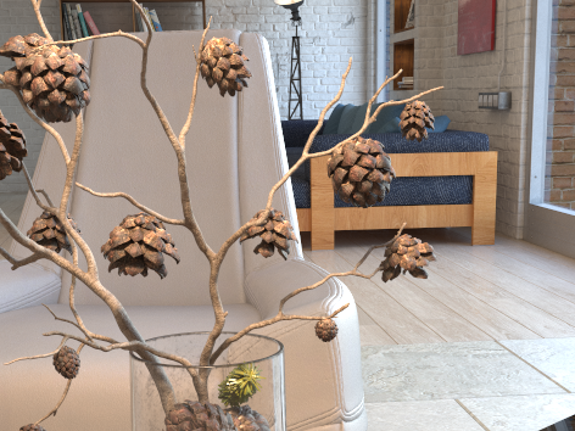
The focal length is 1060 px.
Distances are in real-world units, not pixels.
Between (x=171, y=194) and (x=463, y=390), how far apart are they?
1.20 metres

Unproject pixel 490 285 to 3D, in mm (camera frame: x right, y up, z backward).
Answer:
(924, -322, -4851)

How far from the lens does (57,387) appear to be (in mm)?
1692

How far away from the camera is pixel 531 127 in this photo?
20.5 feet

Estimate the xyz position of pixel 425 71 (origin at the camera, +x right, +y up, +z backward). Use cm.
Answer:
(101, 104, -799)

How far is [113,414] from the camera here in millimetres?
1673

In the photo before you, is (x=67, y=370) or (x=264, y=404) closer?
(x=67, y=370)

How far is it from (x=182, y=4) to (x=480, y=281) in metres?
6.24

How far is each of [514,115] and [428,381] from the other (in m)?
3.52

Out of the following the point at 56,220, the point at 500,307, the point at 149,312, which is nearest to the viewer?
the point at 56,220

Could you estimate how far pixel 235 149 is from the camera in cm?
236

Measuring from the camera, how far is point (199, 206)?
235 cm

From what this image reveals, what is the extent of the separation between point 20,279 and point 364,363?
1.46 meters

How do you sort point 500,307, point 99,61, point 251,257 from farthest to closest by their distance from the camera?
point 500,307 → point 99,61 → point 251,257

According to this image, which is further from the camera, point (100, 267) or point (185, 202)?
point (100, 267)

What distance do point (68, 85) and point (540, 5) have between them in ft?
19.3

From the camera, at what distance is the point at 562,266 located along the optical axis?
5.38 metres

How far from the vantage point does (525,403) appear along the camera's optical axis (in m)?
2.95

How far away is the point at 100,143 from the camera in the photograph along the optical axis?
2.41 meters

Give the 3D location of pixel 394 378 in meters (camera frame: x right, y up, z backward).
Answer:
(0.33, -0.50, -3.24)

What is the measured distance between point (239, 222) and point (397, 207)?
3.87 metres

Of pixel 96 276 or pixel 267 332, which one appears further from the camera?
pixel 267 332

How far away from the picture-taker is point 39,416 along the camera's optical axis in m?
1.69
